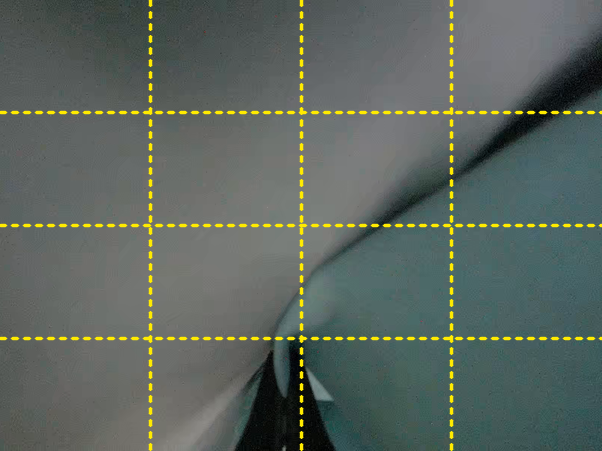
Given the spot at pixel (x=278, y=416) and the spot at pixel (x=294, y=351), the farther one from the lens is the spot at pixel (x=294, y=351).
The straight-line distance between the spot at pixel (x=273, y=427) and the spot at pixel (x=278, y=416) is 0.5 cm.
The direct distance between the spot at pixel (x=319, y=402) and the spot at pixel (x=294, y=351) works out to 3.0 cm.
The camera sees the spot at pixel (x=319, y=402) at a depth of 10.5 cm.
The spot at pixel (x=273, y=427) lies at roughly 6.2 cm from the camera.
